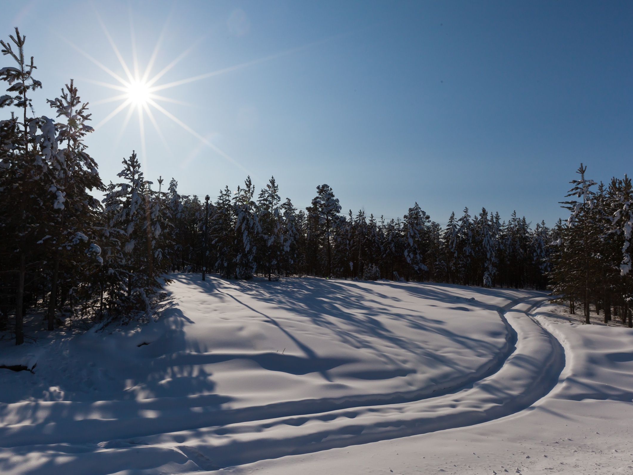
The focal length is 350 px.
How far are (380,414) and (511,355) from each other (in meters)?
8.46

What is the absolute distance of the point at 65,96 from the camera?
13.4 meters

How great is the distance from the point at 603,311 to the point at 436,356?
2508 cm

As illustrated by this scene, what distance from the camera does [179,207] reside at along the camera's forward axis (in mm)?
49051

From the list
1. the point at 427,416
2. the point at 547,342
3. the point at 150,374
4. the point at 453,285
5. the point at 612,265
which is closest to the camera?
the point at 427,416

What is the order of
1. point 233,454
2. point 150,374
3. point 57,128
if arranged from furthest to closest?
1. point 57,128
2. point 150,374
3. point 233,454

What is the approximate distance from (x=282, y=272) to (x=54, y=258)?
43.9m

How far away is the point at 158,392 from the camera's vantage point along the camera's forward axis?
30.5ft

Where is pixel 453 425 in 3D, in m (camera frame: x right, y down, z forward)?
(3.03, 4.21, 8.11)

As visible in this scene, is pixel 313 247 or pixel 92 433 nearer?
pixel 92 433

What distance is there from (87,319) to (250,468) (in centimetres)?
1345

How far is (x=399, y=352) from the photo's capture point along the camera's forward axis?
1304 cm

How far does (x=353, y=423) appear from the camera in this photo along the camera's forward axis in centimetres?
768

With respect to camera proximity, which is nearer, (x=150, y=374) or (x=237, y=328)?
(x=150, y=374)

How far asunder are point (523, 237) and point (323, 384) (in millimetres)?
71353

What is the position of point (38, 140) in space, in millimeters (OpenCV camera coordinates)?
(-9389, -3278, 11238)

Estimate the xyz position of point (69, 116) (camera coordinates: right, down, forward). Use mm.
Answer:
(-9818, -4797, 13306)

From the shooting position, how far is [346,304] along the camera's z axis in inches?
956

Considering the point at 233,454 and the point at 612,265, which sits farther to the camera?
the point at 612,265

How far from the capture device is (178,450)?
244 inches

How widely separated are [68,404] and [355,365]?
26.1ft

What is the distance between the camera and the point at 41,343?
12.2m

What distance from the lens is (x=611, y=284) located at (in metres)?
23.1
